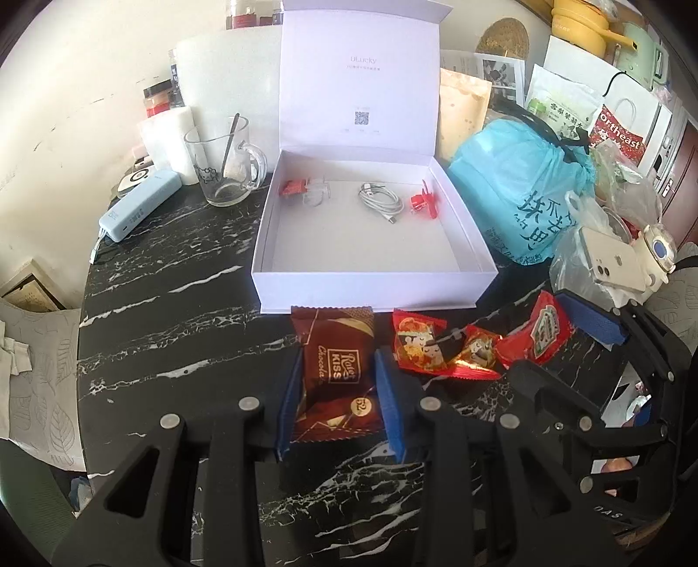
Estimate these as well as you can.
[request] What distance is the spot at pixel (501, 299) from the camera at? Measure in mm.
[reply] About 275 mm from the camera.
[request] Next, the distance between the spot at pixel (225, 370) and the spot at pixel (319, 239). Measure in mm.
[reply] About 177 mm.
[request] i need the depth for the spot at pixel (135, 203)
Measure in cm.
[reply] Close to 31.0 cm.
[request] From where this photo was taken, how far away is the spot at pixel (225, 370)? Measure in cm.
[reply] That's 21.4 cm.
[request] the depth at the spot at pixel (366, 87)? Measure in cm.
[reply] Around 29.5 cm.
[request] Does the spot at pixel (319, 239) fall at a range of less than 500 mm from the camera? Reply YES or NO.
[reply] YES
